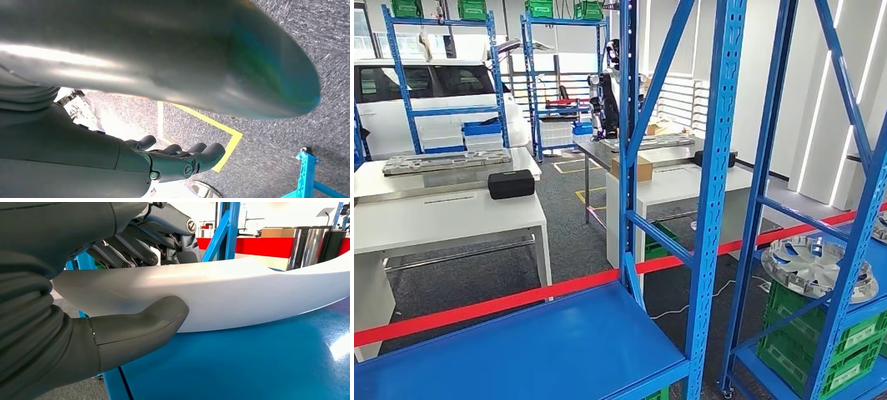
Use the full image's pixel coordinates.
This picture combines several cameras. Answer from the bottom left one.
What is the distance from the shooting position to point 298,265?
330 millimetres

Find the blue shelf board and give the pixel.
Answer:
(247,367)
